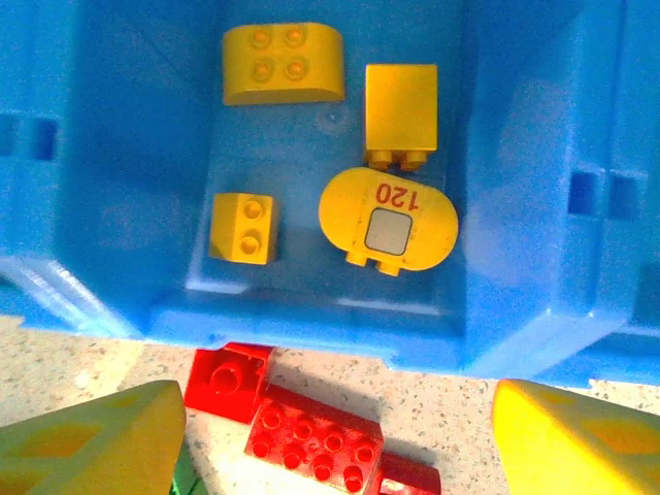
<question>Which is nearer to bumping into the bottom border of the picture: the yellow brick seen at (x=245, y=219) or the yellow lego seen at (x=273, y=62)?
(A) the yellow brick
(B) the yellow lego</question>
<answer>(A) the yellow brick</answer>
<question>Turn the image a quarter turn anticlockwise: which of the yellow brick seen at (x=245, y=219) or the yellow lego seen at (x=273, y=62) is then nearer the right-hand edge?
(A) the yellow brick
(B) the yellow lego</question>
<answer>(A) the yellow brick</answer>
<question>Which side of the yellow brick seen at (x=245, y=219) do I put my fingers on to slide it farther from the gripper, left or right, in the camera view?
(A) right
(B) left</question>
<answer>(A) right</answer>
<question>In an image editor, if I drag the yellow brick seen at (x=245, y=219) horizontally until it overlaps the gripper, which direction, left or right, do I drag?
(A) left
(B) right</question>
<answer>(B) right</answer>
